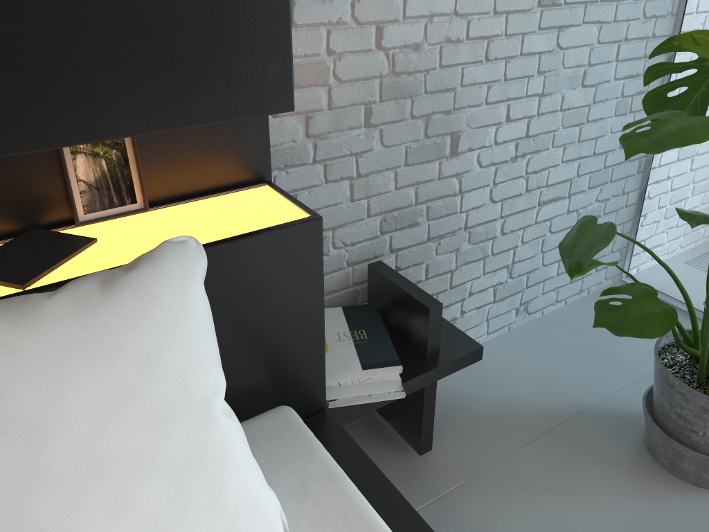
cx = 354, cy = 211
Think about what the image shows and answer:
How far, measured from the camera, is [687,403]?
4.69 ft

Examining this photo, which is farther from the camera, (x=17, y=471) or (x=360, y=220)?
(x=360, y=220)

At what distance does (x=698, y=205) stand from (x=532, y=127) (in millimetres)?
754

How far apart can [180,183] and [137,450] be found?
1.80ft

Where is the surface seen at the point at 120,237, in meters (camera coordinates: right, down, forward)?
(-0.39, 0.04, 1.01)

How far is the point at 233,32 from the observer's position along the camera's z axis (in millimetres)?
997

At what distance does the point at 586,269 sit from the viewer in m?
1.58

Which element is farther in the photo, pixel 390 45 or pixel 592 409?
pixel 592 409

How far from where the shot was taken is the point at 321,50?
1.31 metres

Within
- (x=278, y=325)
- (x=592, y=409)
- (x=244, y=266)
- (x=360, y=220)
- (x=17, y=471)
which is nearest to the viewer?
(x=17, y=471)

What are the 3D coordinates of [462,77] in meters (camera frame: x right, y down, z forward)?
(0.28, -0.34, 1.57)

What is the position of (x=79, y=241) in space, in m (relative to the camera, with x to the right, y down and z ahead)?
(-0.44, 0.05, 0.98)

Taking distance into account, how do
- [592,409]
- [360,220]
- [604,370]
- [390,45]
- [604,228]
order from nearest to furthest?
1. [604,228]
2. [390,45]
3. [360,220]
4. [592,409]
5. [604,370]

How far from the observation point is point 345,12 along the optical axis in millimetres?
1312

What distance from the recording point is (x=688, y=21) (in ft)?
6.49

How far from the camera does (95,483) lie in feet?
2.29

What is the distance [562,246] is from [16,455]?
1120 millimetres

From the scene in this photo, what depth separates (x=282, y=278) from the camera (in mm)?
1086

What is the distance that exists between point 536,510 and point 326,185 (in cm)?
91

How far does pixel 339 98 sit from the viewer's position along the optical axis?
1379mm

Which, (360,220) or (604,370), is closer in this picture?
(360,220)

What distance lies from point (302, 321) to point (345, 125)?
0.49m
